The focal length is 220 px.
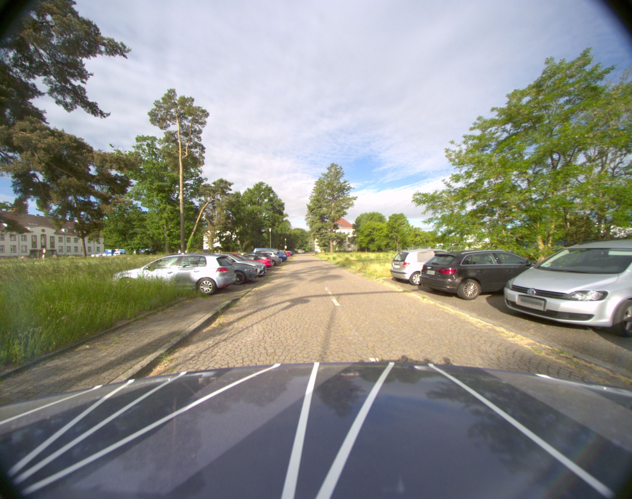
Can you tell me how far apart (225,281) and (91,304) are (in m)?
3.68

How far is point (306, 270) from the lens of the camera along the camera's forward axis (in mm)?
18085

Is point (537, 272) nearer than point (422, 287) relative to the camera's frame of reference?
Yes

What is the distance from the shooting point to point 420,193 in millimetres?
13204

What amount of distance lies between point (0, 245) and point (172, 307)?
116335 millimetres

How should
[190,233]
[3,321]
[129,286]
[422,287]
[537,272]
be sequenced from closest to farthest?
1. [3,321]
2. [537,272]
3. [129,286]
4. [422,287]
5. [190,233]

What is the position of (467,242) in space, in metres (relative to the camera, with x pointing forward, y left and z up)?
(12.62, -8.56, 0.56)

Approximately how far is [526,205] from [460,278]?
29.3 feet

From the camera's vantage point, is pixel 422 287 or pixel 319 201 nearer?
pixel 422 287

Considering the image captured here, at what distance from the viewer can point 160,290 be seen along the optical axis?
5.82m

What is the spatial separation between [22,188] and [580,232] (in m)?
25.9

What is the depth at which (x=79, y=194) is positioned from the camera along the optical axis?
7418 millimetres

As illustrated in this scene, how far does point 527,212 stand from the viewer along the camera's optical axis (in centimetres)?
996

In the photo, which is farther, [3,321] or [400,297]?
[400,297]

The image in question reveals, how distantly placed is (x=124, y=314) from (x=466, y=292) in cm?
826

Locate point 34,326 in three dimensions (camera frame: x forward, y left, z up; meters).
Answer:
(3.38, 4.31, -1.13)

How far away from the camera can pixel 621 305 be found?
11.8ft

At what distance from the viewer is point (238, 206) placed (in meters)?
65.0

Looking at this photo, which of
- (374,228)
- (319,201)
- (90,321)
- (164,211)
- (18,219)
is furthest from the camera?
(374,228)

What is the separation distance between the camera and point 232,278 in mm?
8661

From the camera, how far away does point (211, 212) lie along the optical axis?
5484 cm

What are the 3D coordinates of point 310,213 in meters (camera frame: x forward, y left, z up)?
(73.85, 2.38, 12.76)

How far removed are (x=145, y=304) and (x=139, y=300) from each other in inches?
12.5
